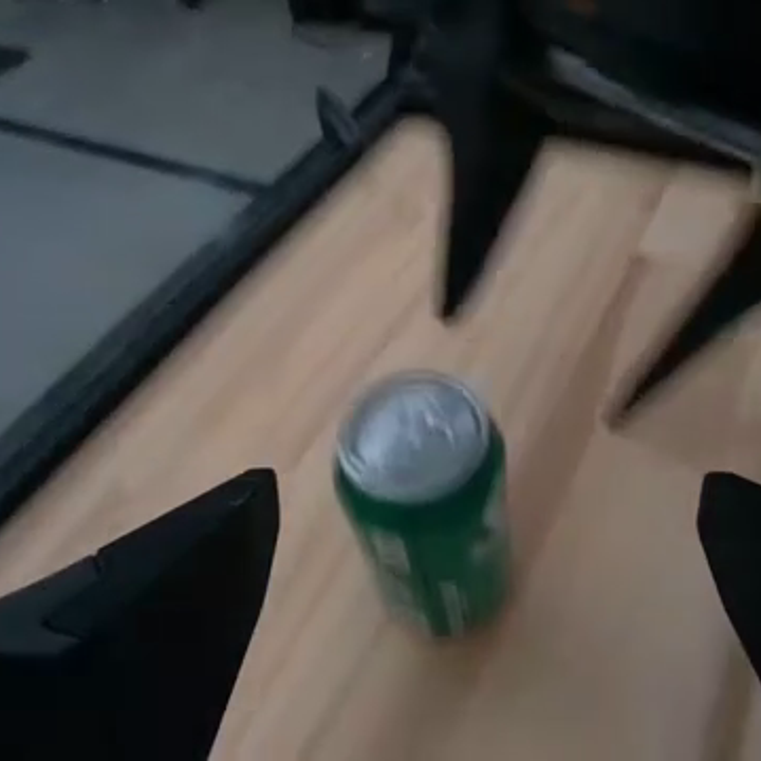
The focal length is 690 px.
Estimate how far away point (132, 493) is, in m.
0.390
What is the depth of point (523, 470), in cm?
37.3
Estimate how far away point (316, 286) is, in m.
0.488
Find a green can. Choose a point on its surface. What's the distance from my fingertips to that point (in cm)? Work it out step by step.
Where the fingertips would meet: at (497, 506), depth ≈ 11.0 cm
Green can: at (421, 442), depth ≈ 24.0 cm
Ahead = object depth − fingertip depth = 24.0 − 11.0 = 13.0 cm
Right of the fingertips ≈ -1.4 cm
Down from the fingertips ≈ 0.0 cm
Straight-line distance = √(ahead² + right² + down²) = √(13.0² + (-1.4)² + 0.0²) = 13.1 cm
